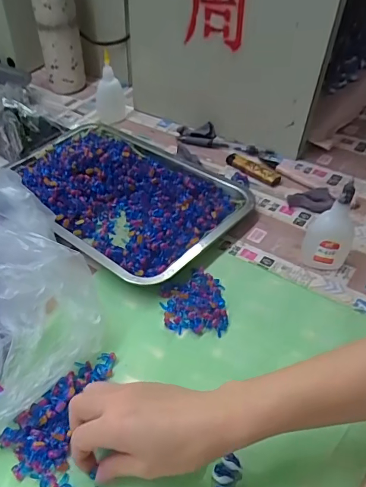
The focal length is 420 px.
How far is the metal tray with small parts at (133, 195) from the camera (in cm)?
53.2
